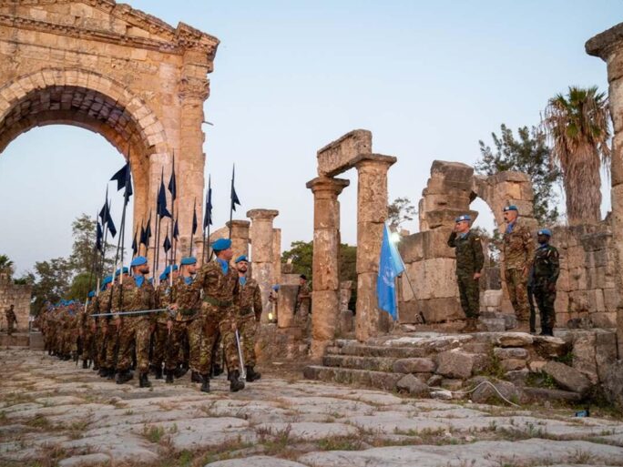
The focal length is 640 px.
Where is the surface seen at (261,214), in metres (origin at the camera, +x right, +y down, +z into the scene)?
(-1.65, -0.64, 21.30)

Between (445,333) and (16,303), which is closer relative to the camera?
(445,333)

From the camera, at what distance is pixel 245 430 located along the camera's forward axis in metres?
5.01

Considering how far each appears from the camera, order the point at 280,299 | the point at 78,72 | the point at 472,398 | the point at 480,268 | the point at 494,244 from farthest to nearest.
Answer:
the point at 494,244 > the point at 78,72 > the point at 280,299 > the point at 480,268 > the point at 472,398

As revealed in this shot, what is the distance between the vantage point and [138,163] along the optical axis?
72.7ft

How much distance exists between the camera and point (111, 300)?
1074 cm

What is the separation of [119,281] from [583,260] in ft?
39.4

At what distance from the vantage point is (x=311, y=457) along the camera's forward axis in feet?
12.8

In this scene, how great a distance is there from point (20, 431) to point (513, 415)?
4342 millimetres

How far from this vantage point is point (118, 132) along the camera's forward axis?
2251 centimetres

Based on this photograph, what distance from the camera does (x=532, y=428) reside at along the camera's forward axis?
4943mm

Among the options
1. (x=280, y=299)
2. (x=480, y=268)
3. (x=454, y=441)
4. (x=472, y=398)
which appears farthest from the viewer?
(x=280, y=299)

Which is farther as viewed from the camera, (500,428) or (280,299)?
(280,299)

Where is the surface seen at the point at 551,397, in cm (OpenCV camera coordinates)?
(267, 182, 707)

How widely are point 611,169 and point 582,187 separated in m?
15.4

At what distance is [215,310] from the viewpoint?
8.56m

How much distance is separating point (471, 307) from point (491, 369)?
240 centimetres

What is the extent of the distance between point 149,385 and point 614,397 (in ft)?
19.5

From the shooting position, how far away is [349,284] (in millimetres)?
27419

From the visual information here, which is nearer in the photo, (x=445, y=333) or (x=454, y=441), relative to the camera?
(x=454, y=441)

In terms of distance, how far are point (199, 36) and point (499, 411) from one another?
687 inches

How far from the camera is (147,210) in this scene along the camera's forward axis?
21.8 meters

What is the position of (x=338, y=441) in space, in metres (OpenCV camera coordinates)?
(0.19, 1.46, 4.48)
